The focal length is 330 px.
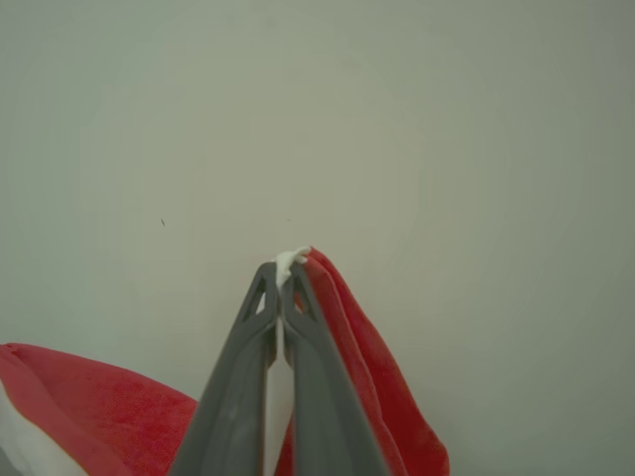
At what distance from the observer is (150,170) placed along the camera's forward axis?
0.359 metres

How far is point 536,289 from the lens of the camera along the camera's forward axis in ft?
0.941

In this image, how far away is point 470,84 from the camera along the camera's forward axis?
0.257 metres

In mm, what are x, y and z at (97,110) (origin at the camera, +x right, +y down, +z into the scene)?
(-265, -155, 364)

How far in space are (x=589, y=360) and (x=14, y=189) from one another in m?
0.783

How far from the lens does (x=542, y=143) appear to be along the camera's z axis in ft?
0.842

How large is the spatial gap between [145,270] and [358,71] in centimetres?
34.1

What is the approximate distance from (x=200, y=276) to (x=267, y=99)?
0.216m

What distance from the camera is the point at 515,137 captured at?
0.853ft

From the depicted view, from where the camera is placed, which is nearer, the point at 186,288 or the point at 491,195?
the point at 491,195

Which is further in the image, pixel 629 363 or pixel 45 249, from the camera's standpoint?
pixel 45 249

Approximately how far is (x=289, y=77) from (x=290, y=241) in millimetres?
156

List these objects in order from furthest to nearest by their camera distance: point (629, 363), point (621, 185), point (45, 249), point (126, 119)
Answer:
point (45, 249)
point (126, 119)
point (629, 363)
point (621, 185)

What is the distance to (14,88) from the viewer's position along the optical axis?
0.425 meters

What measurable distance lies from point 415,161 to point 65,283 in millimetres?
522

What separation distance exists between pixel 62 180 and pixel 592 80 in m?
0.592

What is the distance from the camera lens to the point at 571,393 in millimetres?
301

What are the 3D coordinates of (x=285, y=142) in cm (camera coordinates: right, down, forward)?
(-3.1, -9.1, 30.8)

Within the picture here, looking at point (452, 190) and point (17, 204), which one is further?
point (17, 204)

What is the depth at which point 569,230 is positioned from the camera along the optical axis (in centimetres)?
26.8

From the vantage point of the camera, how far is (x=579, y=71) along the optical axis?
23.8 centimetres

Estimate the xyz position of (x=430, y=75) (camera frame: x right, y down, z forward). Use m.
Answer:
(0.089, -0.129, 0.262)

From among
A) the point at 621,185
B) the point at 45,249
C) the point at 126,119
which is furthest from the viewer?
the point at 45,249
